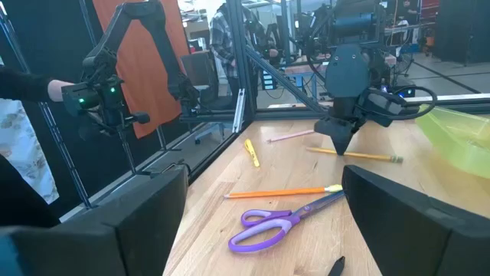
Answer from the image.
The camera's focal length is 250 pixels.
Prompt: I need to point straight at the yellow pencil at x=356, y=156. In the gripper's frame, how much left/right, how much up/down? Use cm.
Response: 21.4 cm to the right, 15.6 cm down

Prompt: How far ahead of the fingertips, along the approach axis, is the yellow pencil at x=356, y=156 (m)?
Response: 0.360 m

